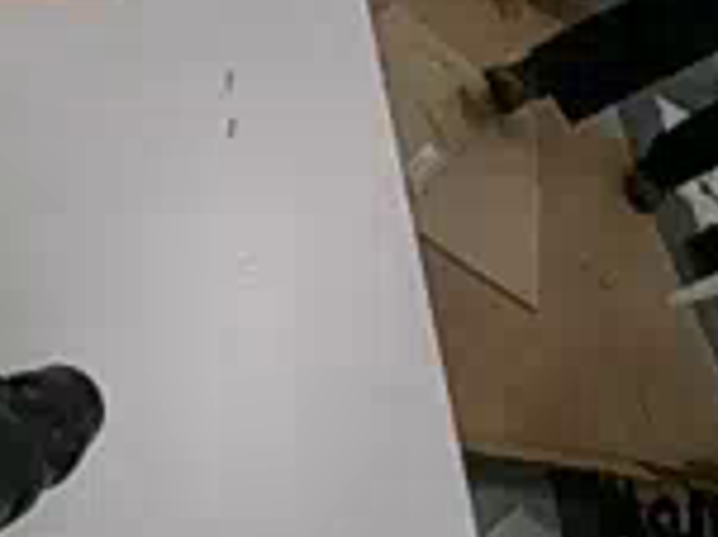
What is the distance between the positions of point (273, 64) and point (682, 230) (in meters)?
2.288

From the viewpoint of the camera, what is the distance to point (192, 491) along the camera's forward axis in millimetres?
467

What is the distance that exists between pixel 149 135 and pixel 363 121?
7.25 inches

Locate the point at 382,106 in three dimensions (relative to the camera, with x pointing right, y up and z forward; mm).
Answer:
(13, 110, 716)

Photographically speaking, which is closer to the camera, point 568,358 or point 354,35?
point 354,35

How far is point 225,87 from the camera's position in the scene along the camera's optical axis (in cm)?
61.5

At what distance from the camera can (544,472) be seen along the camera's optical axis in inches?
77.07

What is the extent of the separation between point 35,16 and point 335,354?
0.245 meters

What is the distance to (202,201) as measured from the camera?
0.556m

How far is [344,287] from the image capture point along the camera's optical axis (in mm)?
605

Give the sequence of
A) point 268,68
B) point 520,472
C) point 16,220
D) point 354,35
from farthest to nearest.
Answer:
point 520,472 → point 354,35 → point 268,68 → point 16,220

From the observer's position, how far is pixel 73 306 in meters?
0.466

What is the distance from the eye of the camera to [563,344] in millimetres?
2100

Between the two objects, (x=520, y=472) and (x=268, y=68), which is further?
(x=520, y=472)

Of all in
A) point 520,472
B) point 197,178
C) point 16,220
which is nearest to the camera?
point 16,220

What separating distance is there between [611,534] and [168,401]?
167.1 centimetres

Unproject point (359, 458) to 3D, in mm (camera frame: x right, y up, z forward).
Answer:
(-2, -99, 550)

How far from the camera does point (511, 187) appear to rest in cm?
222.3

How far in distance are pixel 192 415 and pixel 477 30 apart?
82.36 inches

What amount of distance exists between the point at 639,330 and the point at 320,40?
1.727m

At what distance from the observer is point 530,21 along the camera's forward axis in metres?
2.622

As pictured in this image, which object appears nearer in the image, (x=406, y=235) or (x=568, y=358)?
(x=406, y=235)

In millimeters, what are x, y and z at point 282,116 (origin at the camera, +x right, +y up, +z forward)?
(-49, 94, 638)
